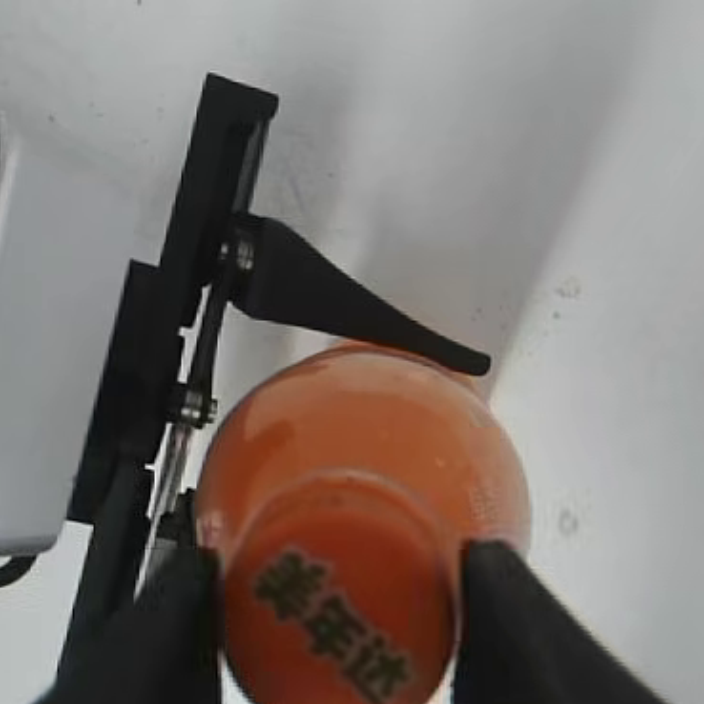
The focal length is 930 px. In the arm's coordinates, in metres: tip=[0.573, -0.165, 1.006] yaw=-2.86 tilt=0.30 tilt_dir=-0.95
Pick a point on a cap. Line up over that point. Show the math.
Cap: pixel (338, 640)
Going straight down, the gripper lands at: (342, 619)
Error right in the picture ≈ 0.000 m
Error up in the picture ≈ 0.001 m
Picture right, in the arm's axes = (cos(yaw), sin(yaw)) = (cos(-2.86), sin(-2.86)) = (-0.961, -0.278)
Picture up, in the arm's axes = (-sin(yaw), cos(yaw)) = (0.278, -0.961)
Move = error right · picture right + error up · picture up = 0.000 · (-0.961, -0.278) + 0.001 · (0.278, -0.961) = (0.000, -0.001) m
New position = tip + move = (0.573, -0.165) + (0.000, -0.001) = (0.573, -0.166) m
Length of the move = √(0.000² + (-0.001)²) = 0.001 m
Lined up before moving (within 0.02 m)? 0.001 < 0.02, so yes
